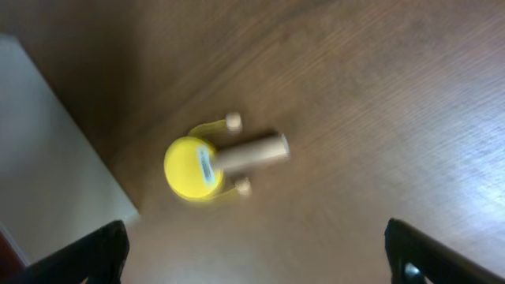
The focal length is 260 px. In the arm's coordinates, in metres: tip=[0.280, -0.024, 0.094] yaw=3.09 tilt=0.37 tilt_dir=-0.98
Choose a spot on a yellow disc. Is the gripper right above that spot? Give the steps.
Yellow disc: at (193, 180)
Spot straight below the gripper: (281, 167)
Offset right in the picture: about -0.068 m
Offset up in the picture: about -0.012 m
Picture right, in the arm's axes = (cos(yaw), sin(yaw)) = (cos(3.09), sin(3.09)) = (-0.999, 0.052)
Picture up, in the arm's axes = (-sin(yaw), cos(yaw)) = (-0.052, -0.999)
Move = offset right * picture right + offset up * picture up = -0.068 * (-0.999, 0.052) + (-0.012) * (-0.052, -0.999) = (0.069, 0.008) m
Goal = tip + move = (0.280, -0.024) + (0.069, 0.008) = (0.349, -0.016) m
Length of the move = sqrt(0.069^2 + 0.008^2) = 0.069 m
Lined up (within 0.02 m)? 0.069 >= 0.02, so no
